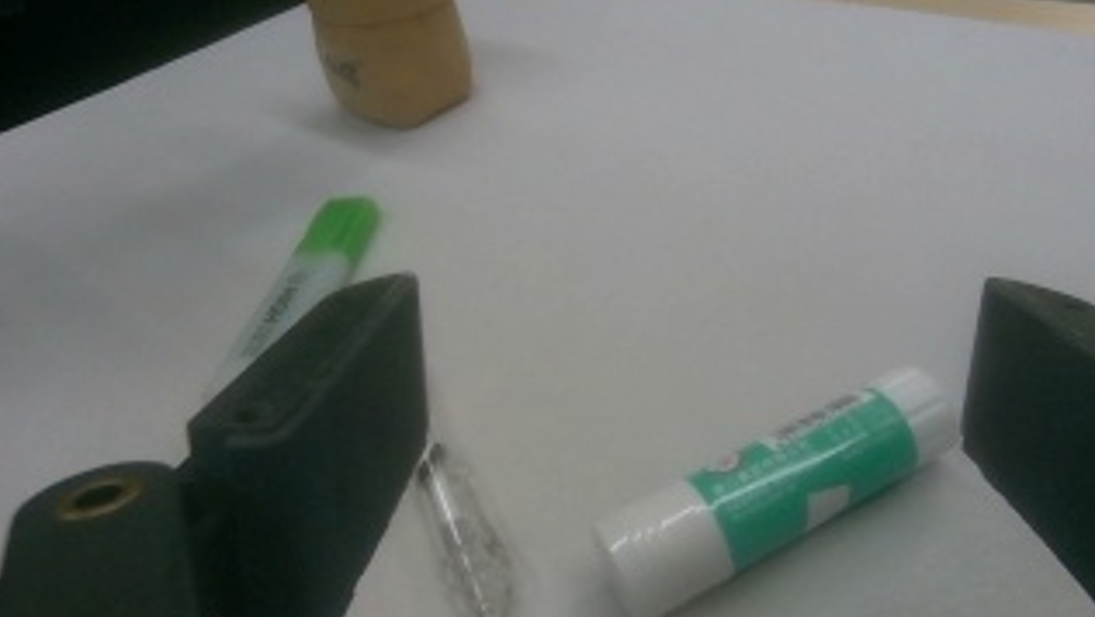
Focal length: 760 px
Query: Hey, how wide's the glue stick at x=784, y=490? In inches, please.
Result: 1.0 in.
Query: So how long's the glue stick at x=784, y=490? In inches, please.
Result: 3.7 in.
